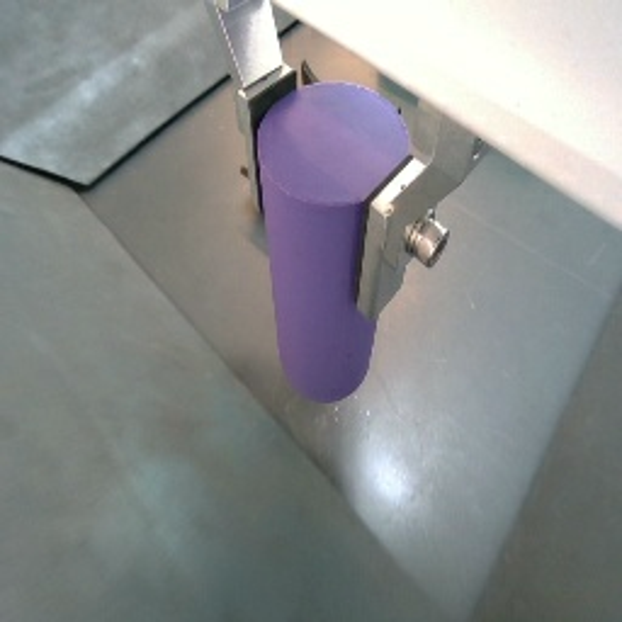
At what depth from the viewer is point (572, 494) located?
9.12 inches

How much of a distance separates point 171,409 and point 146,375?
0.098 ft

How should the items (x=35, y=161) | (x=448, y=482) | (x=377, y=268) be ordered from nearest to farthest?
(x=377, y=268)
(x=448, y=482)
(x=35, y=161)

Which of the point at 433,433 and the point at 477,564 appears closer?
the point at 477,564

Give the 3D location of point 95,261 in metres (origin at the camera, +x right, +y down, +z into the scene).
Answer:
(-0.192, -0.034, 0.348)

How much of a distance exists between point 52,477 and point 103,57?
1.424ft

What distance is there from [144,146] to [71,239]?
16.8 cm

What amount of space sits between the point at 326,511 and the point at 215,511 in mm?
76

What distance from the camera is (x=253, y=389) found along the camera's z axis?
318mm

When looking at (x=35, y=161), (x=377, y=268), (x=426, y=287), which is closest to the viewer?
(x=377, y=268)

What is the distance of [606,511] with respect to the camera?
0.696 feet

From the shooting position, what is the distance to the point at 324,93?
137 mm

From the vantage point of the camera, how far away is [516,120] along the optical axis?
6.3cm

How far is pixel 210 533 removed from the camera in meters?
0.20

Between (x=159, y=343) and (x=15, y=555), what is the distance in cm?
15.6

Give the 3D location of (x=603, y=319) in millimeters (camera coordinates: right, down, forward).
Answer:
(249, 5, 312)

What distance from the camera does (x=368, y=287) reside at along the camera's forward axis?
0.13 metres

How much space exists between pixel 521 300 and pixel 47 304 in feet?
1.24

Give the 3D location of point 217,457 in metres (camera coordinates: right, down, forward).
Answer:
(-0.054, 0.069, 0.237)

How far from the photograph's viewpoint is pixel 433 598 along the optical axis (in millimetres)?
239

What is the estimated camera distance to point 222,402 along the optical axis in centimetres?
27.8

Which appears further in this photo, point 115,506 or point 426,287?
point 426,287

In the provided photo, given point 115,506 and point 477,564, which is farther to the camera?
point 477,564
